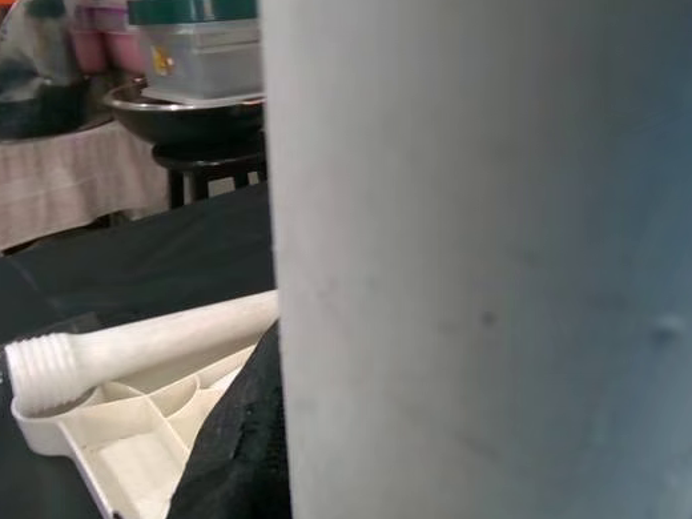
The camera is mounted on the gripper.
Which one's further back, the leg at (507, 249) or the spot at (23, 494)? The spot at (23, 494)
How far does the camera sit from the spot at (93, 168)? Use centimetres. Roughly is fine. Roughly 112 cm
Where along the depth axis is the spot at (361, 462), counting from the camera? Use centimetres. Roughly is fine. Roughly 6 cm
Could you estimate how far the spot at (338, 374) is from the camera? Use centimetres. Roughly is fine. Roughly 6 cm
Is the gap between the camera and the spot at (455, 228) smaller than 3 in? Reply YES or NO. YES
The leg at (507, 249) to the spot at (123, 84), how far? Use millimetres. Roughly 1260 mm
